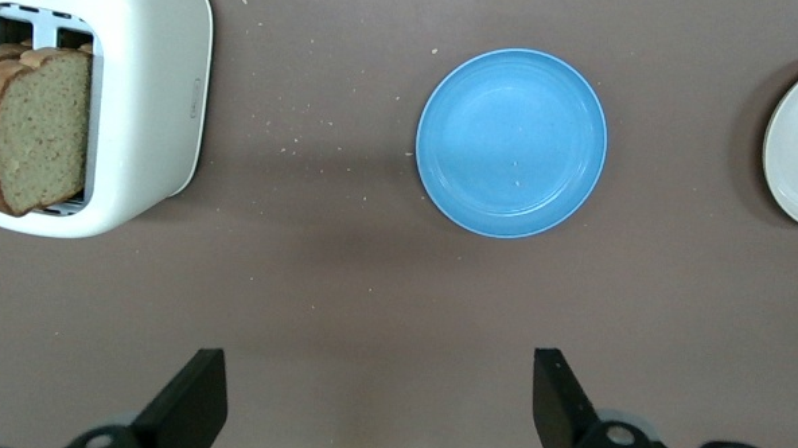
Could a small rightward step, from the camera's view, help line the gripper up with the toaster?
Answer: no
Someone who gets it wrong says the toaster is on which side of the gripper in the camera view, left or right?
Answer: right
